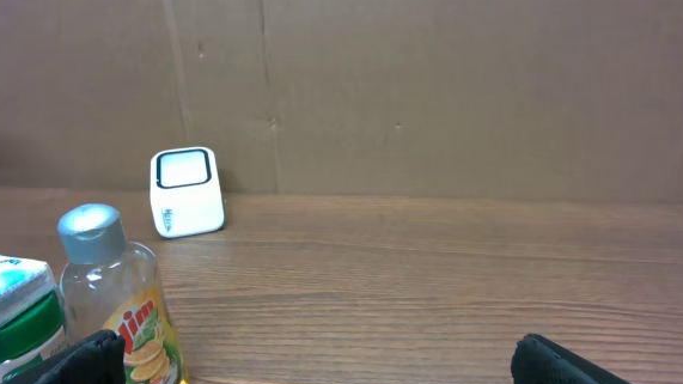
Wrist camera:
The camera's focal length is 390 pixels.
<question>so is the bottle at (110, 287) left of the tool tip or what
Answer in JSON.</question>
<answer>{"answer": true}</answer>
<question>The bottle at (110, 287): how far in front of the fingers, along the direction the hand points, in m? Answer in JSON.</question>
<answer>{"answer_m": 0.114}</answer>
